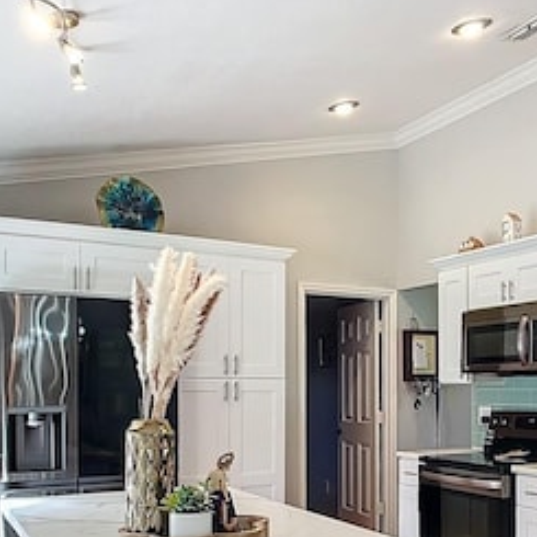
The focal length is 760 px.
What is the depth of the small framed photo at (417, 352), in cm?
559.0
